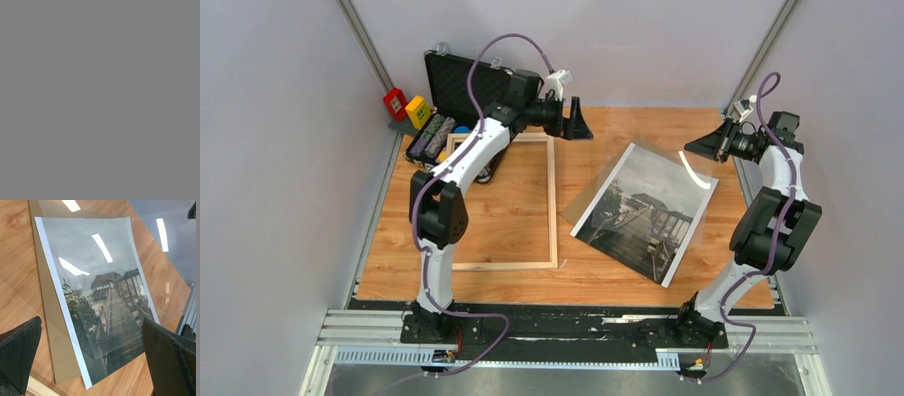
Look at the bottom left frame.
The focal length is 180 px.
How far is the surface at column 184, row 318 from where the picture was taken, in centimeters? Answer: 65.3 cm from the camera.
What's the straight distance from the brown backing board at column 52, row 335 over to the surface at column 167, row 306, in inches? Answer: Approximately 16.3 in.
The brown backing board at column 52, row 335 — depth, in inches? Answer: I'd say 14.3 in.
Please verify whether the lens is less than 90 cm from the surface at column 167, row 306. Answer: yes
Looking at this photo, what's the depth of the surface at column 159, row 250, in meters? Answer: Its depth is about 0.639 m.
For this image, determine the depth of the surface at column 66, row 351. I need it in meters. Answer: Depth: 0.374 m.
